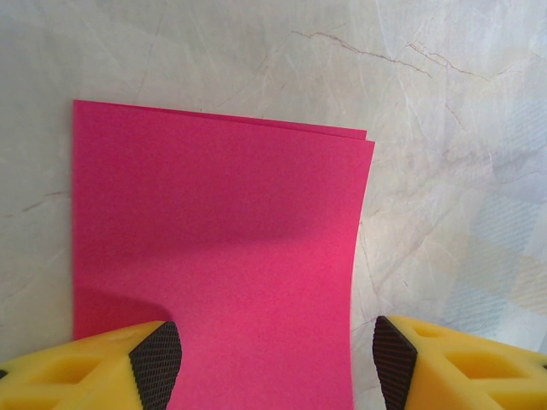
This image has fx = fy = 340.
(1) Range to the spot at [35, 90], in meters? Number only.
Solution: 0.06
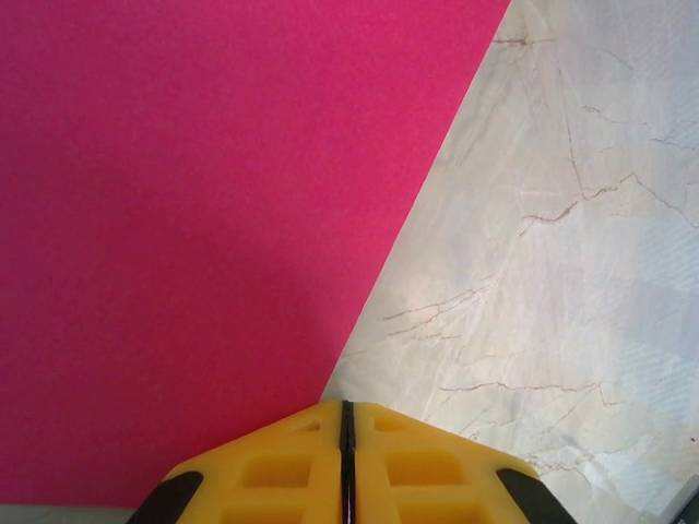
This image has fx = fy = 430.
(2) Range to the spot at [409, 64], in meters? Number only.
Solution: 0.08
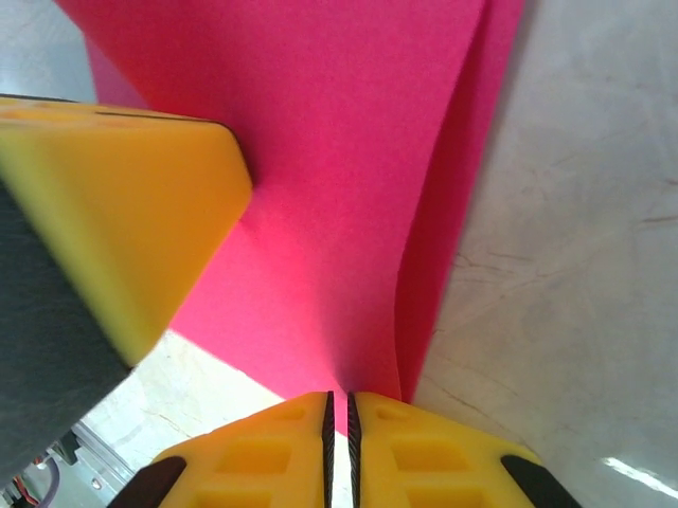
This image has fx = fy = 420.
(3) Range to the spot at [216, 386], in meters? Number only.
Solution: 0.14
